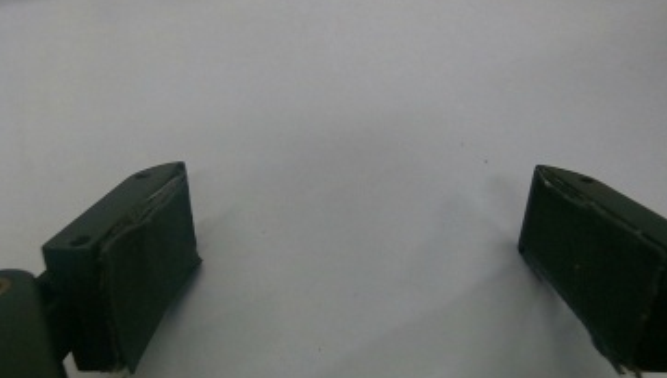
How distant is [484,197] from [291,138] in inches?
2.35

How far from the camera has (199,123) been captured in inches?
5.03

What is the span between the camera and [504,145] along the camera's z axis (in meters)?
0.126

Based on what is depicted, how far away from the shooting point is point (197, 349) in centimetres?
8.9

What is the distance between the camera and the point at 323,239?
4.16 inches

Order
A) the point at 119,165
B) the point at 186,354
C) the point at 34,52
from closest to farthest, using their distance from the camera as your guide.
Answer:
1. the point at 186,354
2. the point at 119,165
3. the point at 34,52

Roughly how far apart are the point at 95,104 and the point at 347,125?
0.272 ft

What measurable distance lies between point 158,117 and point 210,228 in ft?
0.152

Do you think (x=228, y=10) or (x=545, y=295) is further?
(x=228, y=10)

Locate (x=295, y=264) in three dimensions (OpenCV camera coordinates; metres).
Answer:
(-0.010, 0.019, 0.102)

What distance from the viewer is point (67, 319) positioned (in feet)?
0.193

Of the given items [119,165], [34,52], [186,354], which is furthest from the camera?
[34,52]

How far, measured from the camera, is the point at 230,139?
12.4cm

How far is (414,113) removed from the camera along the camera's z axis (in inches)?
5.21

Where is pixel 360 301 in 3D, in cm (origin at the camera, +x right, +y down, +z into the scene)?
(0.7, 2.7, 9.7)

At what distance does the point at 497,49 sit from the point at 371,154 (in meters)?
0.073

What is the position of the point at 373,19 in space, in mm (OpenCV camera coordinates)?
(16, -68, 162)

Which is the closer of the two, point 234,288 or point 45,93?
point 234,288

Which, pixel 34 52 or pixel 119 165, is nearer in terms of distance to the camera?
pixel 119 165

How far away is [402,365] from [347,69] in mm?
99

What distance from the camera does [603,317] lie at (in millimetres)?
66

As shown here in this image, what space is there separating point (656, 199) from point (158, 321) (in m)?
0.135

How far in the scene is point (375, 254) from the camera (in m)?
0.104
